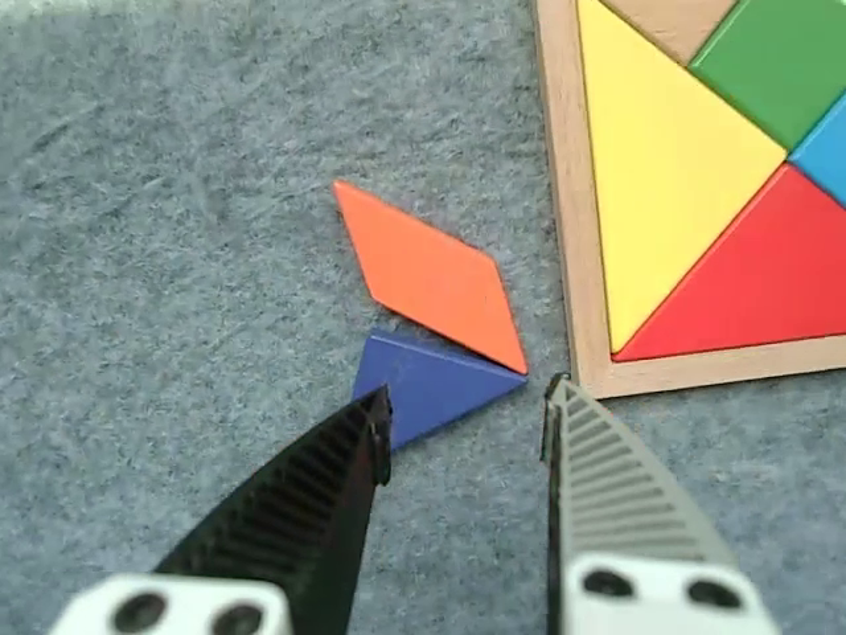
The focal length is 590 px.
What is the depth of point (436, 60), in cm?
16.0
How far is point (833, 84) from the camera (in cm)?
14.9
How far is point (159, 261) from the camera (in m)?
0.174
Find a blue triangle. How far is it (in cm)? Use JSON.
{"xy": [430, 384], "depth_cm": 16.9}
